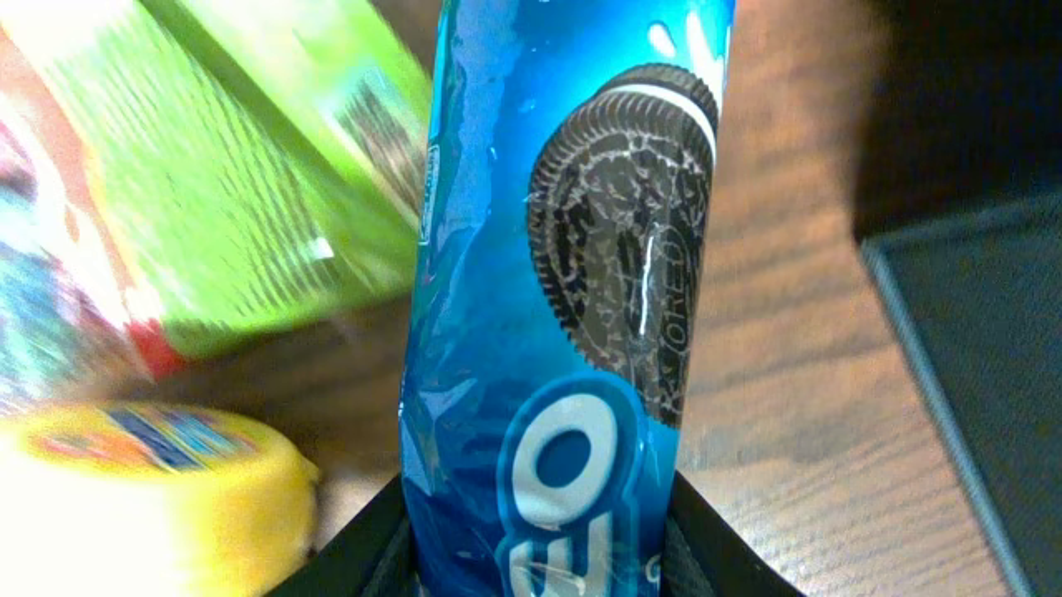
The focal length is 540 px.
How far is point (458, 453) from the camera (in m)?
0.068
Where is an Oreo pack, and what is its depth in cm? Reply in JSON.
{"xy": [581, 82], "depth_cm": 6.5}
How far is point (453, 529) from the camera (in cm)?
6.8
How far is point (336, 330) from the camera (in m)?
0.128
